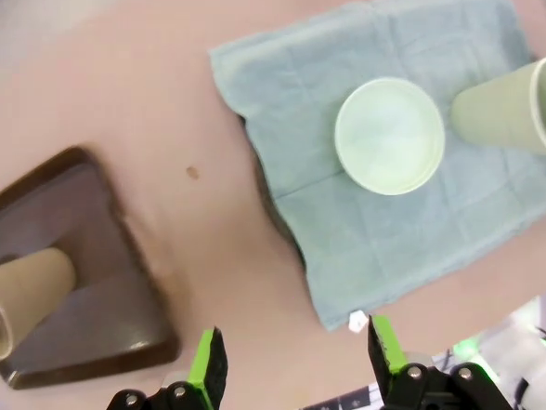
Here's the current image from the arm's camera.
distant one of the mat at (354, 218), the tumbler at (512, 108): mat
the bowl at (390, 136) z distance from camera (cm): 35.3
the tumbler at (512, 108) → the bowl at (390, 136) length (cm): 14.2
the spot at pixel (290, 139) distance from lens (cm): 36.1
